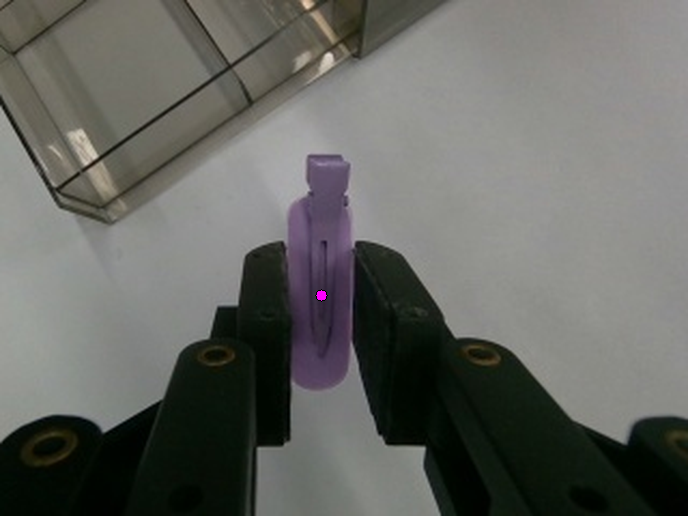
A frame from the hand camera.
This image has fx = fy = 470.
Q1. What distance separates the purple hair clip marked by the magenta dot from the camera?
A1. Somewhere near 93 millimeters.

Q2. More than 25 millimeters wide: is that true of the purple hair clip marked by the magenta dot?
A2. No

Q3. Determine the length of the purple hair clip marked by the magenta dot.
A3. Looks like 47 millimeters.

